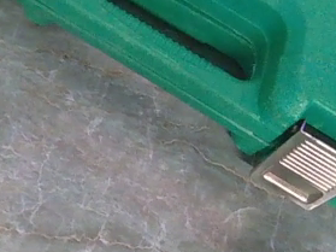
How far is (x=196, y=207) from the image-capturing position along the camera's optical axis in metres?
0.220

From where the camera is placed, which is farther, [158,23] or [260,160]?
[158,23]

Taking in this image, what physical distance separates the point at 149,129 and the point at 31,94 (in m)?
0.060

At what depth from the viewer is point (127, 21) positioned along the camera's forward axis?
8.02 inches

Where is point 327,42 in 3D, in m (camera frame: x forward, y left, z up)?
(0.202, -0.063, 0.033)

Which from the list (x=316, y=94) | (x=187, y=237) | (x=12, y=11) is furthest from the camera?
(x=12, y=11)

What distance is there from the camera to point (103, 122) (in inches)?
8.88

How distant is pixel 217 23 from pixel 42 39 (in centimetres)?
8.6

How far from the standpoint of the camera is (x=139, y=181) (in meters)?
0.219

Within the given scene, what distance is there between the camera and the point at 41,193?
206 mm

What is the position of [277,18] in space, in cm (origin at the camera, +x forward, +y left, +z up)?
(20.9, -4.5, 4.4)

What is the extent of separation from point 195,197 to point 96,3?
0.321 feet

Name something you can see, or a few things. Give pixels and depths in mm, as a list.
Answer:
- grey desk (0, 178): 203 mm

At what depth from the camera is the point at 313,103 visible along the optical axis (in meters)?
0.190

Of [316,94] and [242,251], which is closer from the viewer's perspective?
[316,94]

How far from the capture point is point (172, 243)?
211mm

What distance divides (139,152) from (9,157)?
2.38 inches

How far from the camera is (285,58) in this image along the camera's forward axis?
0.199 meters
